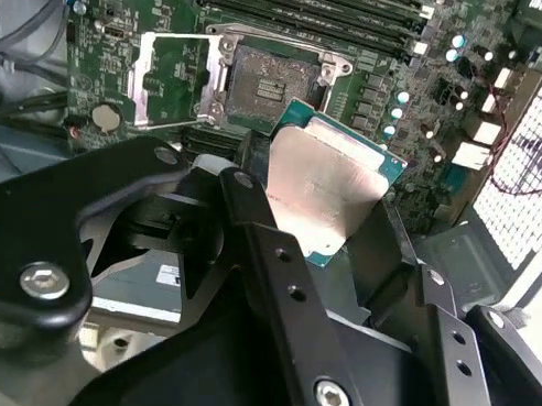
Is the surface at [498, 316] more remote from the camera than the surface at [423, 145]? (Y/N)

N

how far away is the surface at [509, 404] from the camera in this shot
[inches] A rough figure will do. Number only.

4

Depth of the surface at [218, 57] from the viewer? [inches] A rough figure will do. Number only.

12

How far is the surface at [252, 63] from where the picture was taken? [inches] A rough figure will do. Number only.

12

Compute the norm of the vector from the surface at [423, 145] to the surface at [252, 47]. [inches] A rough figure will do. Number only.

6

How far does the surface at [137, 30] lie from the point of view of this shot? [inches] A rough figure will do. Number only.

12

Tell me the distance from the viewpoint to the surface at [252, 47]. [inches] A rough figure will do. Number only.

12

